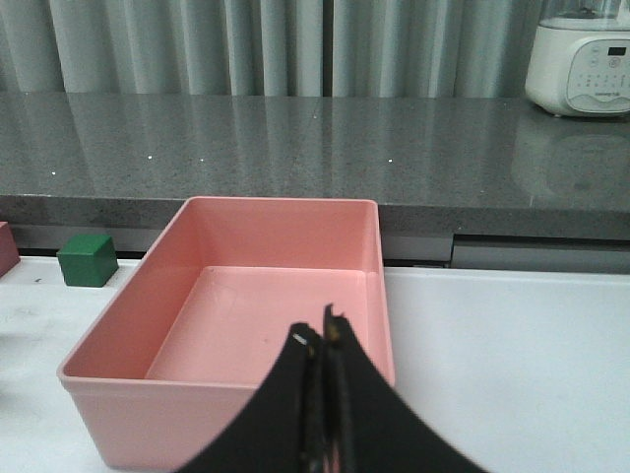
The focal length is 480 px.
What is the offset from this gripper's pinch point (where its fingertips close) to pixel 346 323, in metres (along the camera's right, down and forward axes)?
(0.005, -0.010, -0.007)

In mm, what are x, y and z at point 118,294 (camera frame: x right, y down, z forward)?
(-170, 61, 429)

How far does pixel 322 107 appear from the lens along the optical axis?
1085 millimetres

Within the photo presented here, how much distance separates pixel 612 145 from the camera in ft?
2.712

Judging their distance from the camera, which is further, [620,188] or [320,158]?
[320,158]

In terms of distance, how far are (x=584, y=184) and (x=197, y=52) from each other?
889 millimetres

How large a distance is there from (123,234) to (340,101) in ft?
2.153

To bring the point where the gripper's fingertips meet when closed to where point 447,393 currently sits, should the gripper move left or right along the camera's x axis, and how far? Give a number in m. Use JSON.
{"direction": "right", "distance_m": 0.124}

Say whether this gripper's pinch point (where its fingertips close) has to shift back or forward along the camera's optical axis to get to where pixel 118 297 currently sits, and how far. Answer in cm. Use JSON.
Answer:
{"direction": "forward", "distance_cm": 31.0}

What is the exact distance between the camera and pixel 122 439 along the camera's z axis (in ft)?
1.209

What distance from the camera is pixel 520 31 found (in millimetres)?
1105

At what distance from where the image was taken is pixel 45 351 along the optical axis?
515 millimetres

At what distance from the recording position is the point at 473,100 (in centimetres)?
114.1

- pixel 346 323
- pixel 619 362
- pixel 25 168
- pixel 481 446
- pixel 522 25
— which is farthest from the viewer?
pixel 522 25

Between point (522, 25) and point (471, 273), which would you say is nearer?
point (471, 273)

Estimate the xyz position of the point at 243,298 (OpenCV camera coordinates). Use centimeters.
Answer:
(-8.2, 8.8, 58.7)

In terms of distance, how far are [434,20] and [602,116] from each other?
41.2cm

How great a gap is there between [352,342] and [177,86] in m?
1.262

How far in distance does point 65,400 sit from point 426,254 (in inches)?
17.77

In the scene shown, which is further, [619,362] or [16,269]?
[16,269]

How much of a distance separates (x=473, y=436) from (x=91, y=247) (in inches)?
18.93

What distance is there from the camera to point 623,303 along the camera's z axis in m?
0.581

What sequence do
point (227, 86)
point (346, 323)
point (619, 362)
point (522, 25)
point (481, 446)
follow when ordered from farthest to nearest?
point (227, 86) > point (522, 25) > point (619, 362) > point (481, 446) > point (346, 323)

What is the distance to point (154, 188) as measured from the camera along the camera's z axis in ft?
2.182

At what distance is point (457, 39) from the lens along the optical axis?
1125 millimetres

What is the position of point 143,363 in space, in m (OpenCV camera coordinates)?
(-0.161, 0.132, 0.467)

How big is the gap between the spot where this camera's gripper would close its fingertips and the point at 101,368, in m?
0.338
